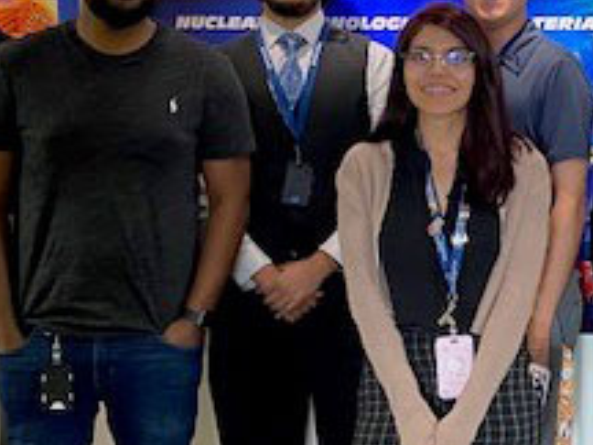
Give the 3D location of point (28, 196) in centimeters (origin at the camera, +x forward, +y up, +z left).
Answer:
(271, 5, 55)

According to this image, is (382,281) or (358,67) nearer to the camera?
(382,281)

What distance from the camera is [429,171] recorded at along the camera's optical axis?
2.49 m

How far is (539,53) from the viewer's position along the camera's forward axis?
286 cm

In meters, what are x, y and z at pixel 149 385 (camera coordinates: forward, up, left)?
(2.75, -0.35, 0.31)

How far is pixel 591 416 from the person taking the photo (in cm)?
337

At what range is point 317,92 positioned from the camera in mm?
3011

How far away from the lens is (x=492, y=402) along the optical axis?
245 cm

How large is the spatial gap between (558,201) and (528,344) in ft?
1.11

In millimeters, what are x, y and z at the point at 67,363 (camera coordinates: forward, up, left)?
(2745, -302, 483)

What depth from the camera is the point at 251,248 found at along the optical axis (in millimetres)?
2908

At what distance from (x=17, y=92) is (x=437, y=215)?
0.93m

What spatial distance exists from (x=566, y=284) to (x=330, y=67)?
793 mm

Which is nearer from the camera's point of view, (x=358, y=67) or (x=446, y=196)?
(x=446, y=196)

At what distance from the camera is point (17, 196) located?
2.79 meters

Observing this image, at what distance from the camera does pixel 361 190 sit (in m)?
2.50

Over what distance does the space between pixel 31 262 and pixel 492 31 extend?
3.85 ft

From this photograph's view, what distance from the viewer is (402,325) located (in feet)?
8.11

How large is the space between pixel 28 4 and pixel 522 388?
2014 mm

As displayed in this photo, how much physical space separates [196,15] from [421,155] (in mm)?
1297
